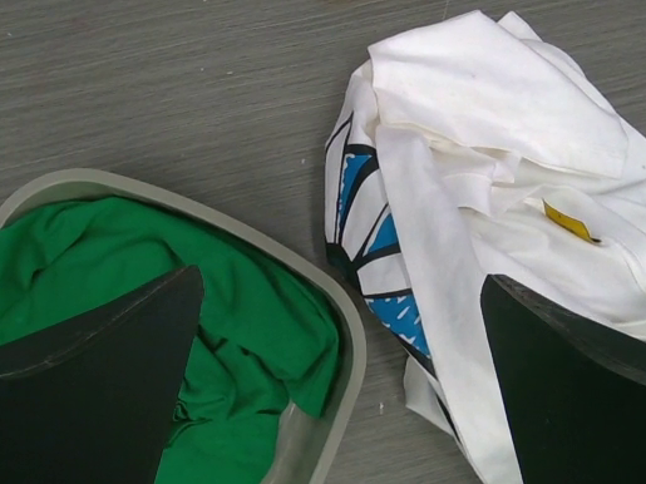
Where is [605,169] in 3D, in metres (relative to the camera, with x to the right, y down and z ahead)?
(0.208, -0.053, 0.347)

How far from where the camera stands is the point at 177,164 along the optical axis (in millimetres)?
379

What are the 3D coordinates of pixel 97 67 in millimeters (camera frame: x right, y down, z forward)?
(-176, -137, 386)

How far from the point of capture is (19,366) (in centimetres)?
7.8

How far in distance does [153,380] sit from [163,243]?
0.728ft

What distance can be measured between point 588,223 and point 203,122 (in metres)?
0.289

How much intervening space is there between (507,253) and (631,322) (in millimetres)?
95

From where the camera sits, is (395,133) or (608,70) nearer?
(395,133)

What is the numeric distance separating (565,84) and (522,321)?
0.284 m

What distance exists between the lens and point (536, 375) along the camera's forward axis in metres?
0.107

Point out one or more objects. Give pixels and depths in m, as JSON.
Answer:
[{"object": "white tee", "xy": [509, 128], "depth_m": 0.340}]

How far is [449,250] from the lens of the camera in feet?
0.883

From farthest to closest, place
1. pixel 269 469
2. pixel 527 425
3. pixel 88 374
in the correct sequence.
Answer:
1. pixel 269 469
2. pixel 527 425
3. pixel 88 374

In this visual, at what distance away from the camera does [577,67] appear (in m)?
0.361

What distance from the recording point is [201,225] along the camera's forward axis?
0.323 meters

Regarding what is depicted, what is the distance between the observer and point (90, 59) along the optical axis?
15.20 inches

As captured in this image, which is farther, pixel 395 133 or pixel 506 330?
pixel 395 133

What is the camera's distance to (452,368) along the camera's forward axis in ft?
0.904
